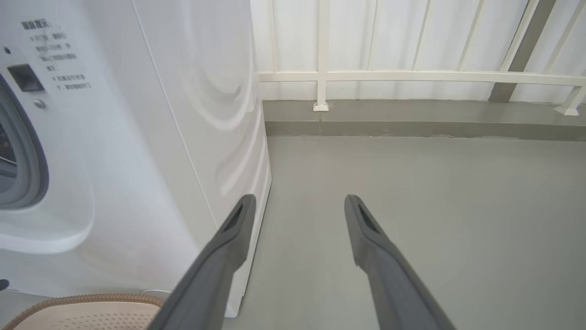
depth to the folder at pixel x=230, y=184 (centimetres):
Folder not found
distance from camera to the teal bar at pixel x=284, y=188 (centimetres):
Not in frame
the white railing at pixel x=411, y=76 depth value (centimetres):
89
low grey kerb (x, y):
x=411, y=119
